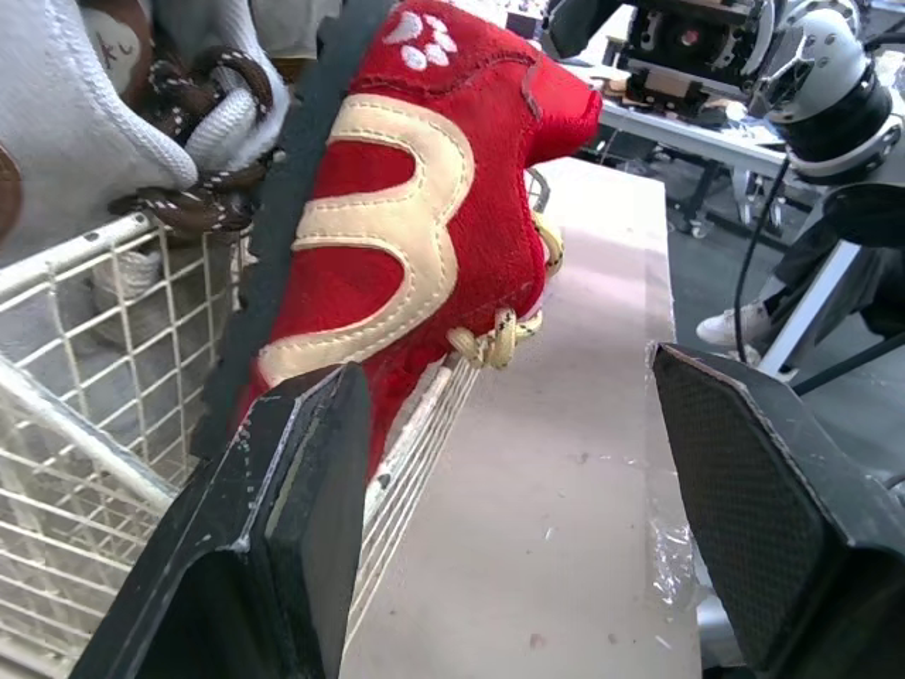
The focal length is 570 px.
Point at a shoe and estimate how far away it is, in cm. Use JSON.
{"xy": [419, 260], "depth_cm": 12.4}
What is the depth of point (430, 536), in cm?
22.0
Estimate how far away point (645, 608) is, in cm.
21.2
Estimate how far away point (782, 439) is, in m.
0.065
